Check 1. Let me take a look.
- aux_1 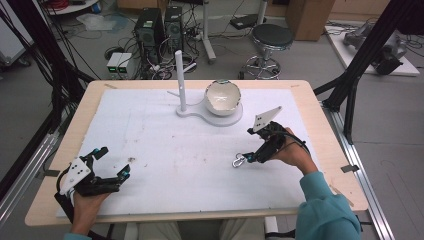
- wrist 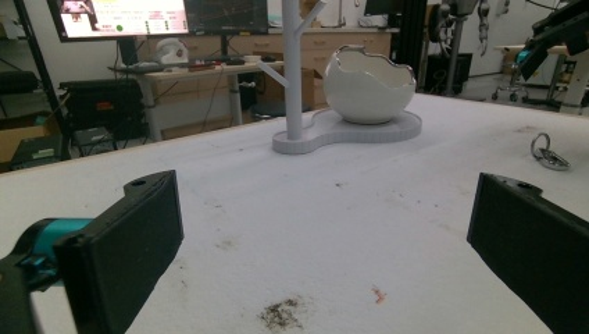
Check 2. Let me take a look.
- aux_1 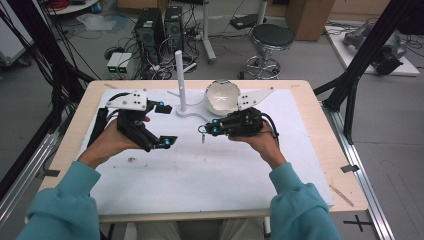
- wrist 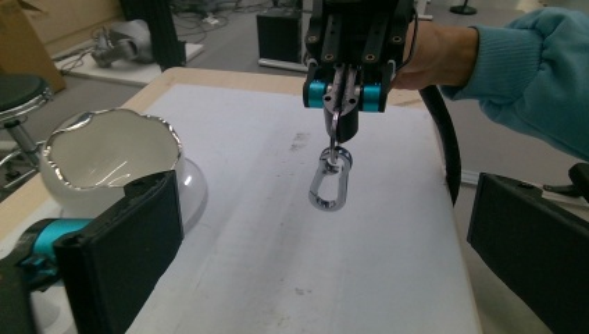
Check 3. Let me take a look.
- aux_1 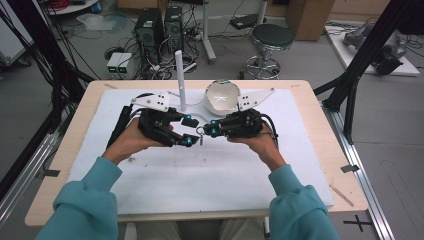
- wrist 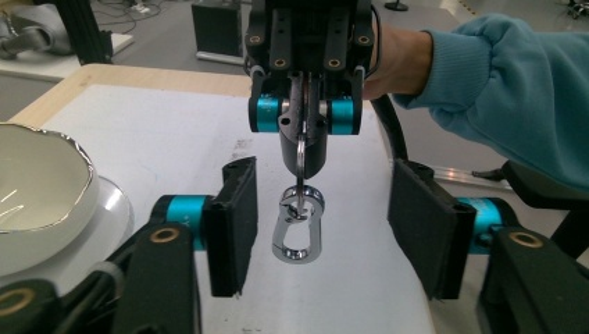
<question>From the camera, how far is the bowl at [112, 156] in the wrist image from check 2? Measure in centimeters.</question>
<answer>about 36.0 cm</answer>
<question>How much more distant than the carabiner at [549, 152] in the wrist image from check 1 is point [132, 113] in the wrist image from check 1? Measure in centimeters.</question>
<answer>about 172.0 cm</answer>
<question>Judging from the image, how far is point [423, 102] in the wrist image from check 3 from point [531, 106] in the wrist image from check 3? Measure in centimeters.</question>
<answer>about 8.2 cm</answer>
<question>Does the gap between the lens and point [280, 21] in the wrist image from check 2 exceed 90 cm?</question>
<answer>yes</answer>
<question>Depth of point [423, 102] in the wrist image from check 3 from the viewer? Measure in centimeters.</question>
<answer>about 26.3 cm</answer>
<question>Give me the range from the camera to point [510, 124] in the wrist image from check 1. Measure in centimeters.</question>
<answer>about 48.2 cm</answer>
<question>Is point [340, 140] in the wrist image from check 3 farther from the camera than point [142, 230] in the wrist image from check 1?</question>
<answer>yes</answer>
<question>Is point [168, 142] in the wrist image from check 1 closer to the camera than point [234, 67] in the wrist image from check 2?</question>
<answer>yes</answer>
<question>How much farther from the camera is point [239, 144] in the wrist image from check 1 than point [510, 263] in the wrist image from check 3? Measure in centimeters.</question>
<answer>35.6 cm</answer>
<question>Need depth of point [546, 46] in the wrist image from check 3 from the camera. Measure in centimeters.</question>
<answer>about 24.4 cm</answer>
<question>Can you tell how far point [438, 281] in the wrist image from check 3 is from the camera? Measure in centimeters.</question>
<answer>about 7.6 cm</answer>
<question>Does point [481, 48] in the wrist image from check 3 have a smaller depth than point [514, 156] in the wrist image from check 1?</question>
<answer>yes</answer>
